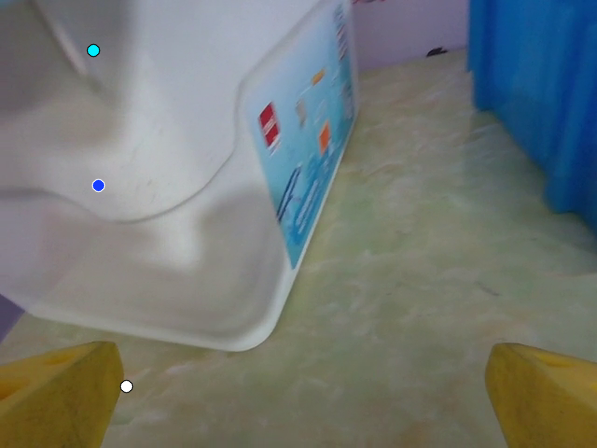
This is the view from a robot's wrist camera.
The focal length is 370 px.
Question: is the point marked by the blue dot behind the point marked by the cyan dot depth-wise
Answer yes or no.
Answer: yes

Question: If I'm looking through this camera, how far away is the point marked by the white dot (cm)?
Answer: 19.5

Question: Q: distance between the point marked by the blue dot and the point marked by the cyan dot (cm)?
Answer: 4.1

